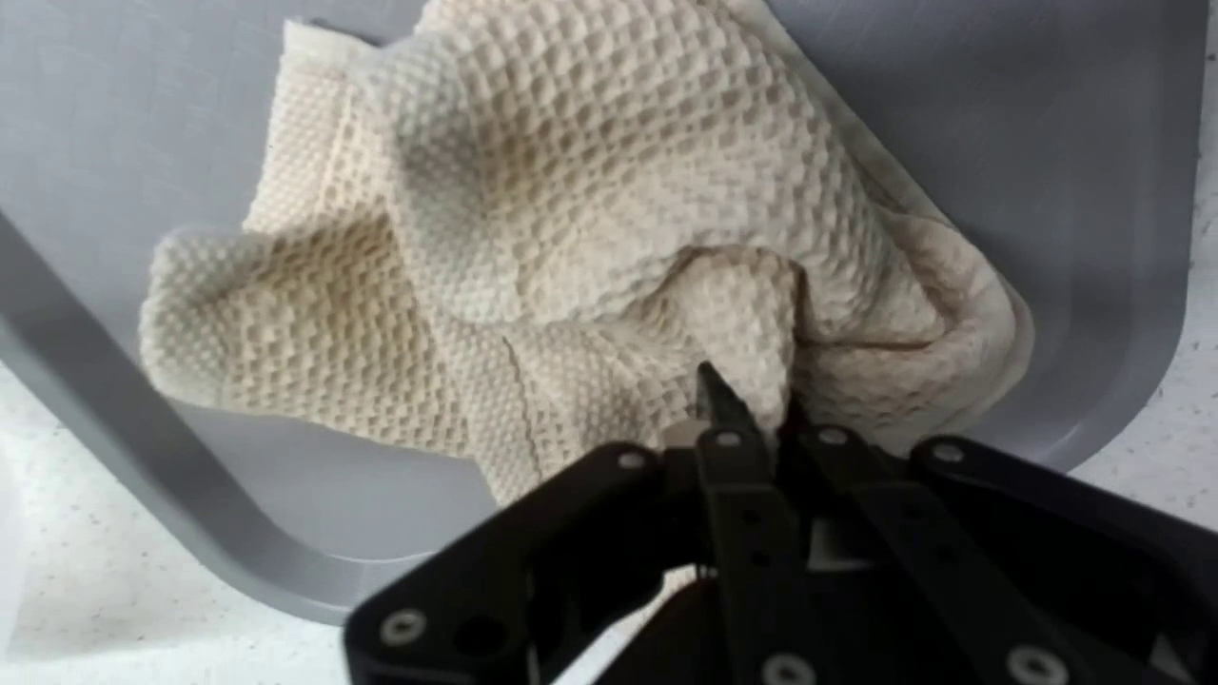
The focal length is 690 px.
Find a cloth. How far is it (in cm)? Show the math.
Position in the image: (609, 191)
Endpoints: (155, 252), (980, 252)
Size in the image = 980 - 155 = 825 px
True size ≈ 18.1 cm
Depth = focal length * true size / size in the image = 690 * 18.1 / 825 = 15.1 cm
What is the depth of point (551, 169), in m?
0.141
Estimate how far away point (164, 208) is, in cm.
18.5
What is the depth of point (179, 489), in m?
0.226
